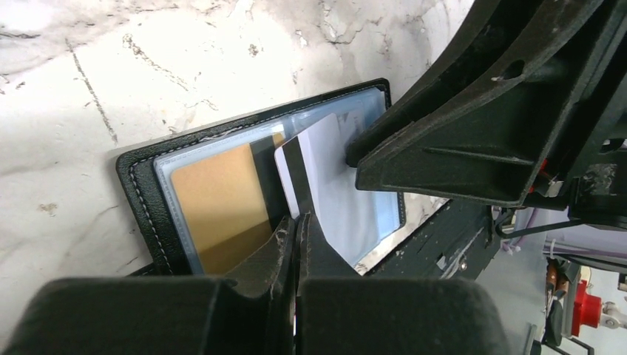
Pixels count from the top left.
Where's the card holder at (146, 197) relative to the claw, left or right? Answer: Left.
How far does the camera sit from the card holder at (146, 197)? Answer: 110 mm.
